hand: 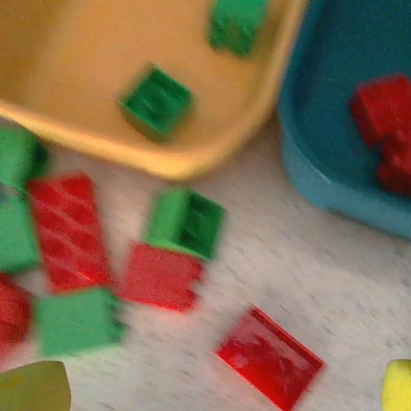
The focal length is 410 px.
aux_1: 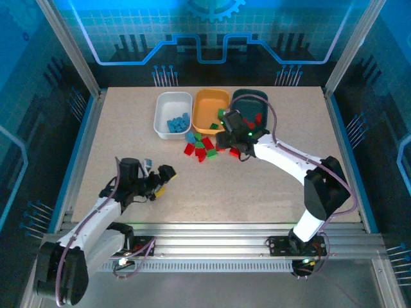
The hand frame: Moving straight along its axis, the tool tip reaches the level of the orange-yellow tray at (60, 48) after 219 millimetres.
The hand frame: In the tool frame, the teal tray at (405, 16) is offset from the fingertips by 126 millimetres to the right, 80 millimetres up and 247 millimetres forward.
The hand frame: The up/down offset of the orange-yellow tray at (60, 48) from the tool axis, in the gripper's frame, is 61 millimetres up.
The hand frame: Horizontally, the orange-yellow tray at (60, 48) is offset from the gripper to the left.
